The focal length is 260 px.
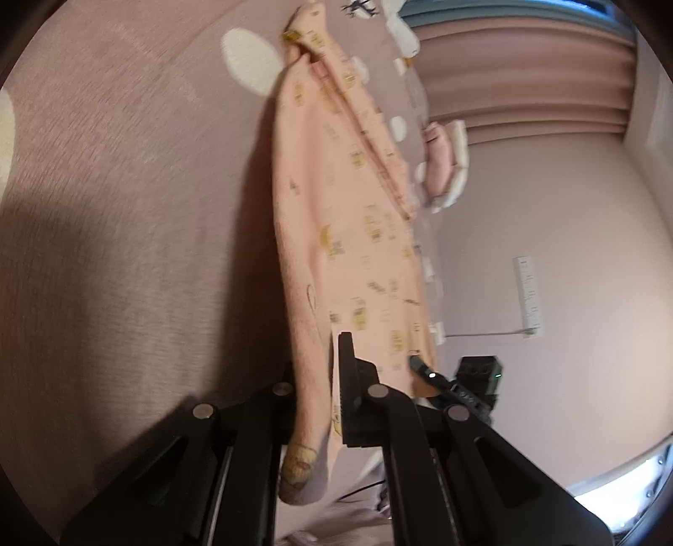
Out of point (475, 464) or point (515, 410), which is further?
point (515, 410)

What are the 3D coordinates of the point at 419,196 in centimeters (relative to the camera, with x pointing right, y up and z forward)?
(23.9, 22.6, 70.1)

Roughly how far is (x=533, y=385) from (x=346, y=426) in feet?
4.232

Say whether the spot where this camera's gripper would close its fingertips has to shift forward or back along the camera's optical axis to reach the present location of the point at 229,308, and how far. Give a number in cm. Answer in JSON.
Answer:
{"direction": "back", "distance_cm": 2.8}

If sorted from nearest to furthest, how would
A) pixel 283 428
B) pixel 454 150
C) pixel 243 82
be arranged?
pixel 283 428 < pixel 243 82 < pixel 454 150

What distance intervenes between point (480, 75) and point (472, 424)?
165.8 cm

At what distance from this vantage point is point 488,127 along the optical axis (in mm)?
1274

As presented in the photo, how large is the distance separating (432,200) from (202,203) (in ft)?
2.579

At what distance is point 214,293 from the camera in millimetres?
97

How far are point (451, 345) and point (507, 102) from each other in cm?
149.8

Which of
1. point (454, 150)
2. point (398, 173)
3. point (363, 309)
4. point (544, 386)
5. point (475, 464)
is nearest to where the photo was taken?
point (475, 464)

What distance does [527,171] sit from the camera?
1.187 metres

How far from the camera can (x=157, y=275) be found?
0.247 ft

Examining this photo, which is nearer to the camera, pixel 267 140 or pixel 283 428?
pixel 283 428

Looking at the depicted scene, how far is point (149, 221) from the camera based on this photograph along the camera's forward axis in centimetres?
7.4

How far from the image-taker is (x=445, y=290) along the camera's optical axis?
4.091 feet

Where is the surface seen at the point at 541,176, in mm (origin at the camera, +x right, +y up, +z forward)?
(1252, 600, 1123)

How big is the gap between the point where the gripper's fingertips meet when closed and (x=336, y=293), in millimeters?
54

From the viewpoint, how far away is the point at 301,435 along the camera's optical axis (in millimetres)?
68

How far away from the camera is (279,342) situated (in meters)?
0.127

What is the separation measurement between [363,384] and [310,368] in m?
0.020

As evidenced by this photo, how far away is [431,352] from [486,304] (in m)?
0.963

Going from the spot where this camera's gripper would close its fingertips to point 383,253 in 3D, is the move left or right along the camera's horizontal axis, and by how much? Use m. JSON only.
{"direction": "right", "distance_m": 0.049}

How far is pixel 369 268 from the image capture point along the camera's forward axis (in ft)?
0.774

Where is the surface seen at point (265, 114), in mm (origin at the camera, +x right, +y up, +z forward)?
(-46, 103, 139)

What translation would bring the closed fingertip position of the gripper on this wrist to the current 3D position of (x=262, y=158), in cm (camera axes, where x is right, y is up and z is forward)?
(-4.3, 10.2, 0.3)

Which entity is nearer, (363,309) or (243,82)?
(243,82)
